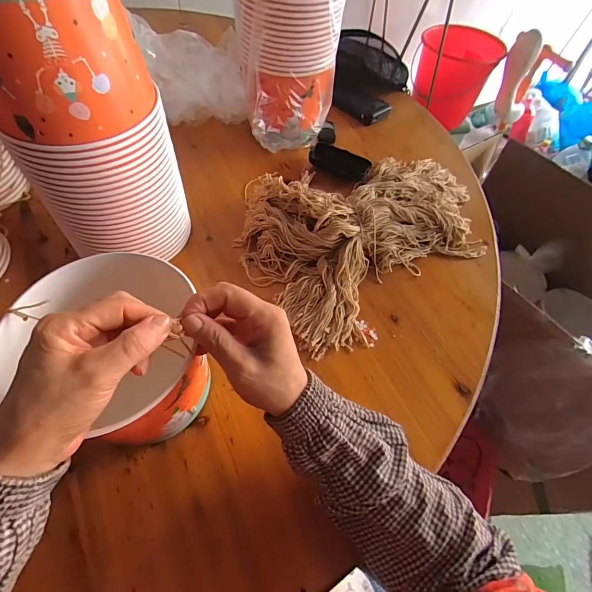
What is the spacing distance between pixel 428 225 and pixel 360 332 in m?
0.203

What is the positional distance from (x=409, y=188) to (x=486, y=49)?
1115 mm

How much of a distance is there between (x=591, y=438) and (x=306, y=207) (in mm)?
581

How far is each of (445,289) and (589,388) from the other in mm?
291

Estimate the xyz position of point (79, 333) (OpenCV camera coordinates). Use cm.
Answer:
(-13.4, 2.3, 21.2)

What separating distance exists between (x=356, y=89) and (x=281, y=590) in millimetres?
860

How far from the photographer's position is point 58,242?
0.500m

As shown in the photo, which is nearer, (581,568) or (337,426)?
(337,426)

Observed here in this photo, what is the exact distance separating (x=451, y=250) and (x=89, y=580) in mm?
581

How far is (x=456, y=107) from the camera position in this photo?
4.595 feet

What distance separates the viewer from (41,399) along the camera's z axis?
0.188 meters

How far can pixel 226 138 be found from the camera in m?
0.660

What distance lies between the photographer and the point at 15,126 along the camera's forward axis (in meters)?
0.309

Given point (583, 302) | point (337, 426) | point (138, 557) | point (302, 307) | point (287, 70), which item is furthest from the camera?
point (583, 302)

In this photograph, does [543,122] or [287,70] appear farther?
[543,122]

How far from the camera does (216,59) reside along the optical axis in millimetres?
562

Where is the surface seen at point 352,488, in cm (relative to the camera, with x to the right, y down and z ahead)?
(4.5, 15.3, 27.4)

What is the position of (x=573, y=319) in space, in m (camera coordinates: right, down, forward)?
(0.723, 0.061, 0.892)

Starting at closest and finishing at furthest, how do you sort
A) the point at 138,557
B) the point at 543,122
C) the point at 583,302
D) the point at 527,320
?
the point at 138,557 < the point at 527,320 < the point at 583,302 < the point at 543,122

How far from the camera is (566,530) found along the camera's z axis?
0.984m

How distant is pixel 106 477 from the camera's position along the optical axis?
34.2cm

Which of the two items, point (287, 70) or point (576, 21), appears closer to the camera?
point (287, 70)

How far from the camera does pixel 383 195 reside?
0.528 m
